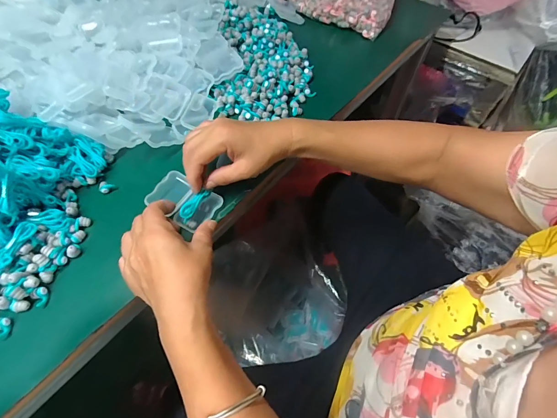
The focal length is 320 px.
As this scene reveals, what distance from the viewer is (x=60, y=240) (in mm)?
336

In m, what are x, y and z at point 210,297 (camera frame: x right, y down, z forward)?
(-0.158, 0.205, 0.739)

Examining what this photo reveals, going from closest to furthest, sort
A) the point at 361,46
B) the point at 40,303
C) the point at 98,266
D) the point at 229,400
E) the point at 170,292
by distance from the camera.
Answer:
the point at 229,400 → the point at 170,292 → the point at 40,303 → the point at 98,266 → the point at 361,46

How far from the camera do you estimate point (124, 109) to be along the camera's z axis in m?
0.42

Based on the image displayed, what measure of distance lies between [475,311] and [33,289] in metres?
0.40

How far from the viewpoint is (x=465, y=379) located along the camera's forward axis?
22.8 cm

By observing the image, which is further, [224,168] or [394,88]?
[394,88]

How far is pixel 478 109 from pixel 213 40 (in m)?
0.66

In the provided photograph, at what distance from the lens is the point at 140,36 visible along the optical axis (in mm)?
465

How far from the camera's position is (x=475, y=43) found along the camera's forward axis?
747mm

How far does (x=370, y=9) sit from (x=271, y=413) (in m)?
0.64

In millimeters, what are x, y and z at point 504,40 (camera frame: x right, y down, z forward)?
(541, -405, 759)

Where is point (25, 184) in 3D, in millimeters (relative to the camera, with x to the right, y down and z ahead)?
(-262, -26, 329)

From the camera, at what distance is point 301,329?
72.9cm

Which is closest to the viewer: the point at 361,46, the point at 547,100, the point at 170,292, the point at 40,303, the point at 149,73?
the point at 170,292

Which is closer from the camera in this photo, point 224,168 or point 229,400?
point 229,400

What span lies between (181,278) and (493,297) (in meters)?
0.25

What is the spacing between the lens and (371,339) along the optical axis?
0.38 m

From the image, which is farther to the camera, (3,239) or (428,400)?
(3,239)

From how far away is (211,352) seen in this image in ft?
0.83

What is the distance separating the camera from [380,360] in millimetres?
344

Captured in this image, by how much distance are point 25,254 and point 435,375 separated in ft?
1.29

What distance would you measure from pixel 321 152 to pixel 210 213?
14.6 centimetres
